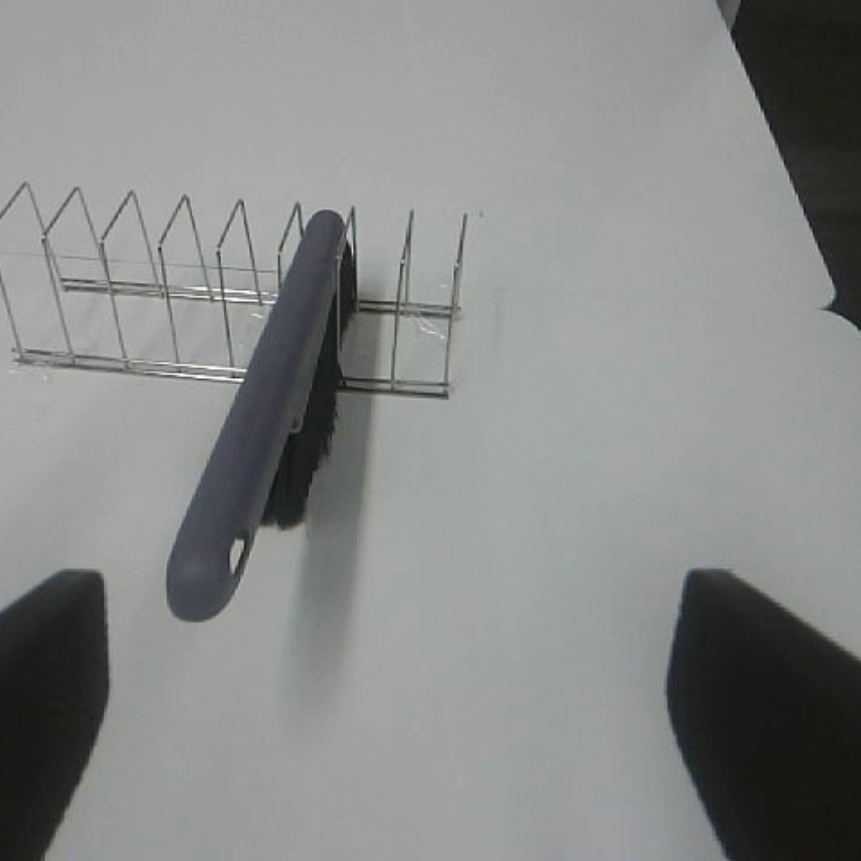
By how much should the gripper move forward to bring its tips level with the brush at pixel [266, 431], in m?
Approximately 0.283m.
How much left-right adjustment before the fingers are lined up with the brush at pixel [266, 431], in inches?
Roughly 2.1in to the left for the brush at pixel [266, 431].
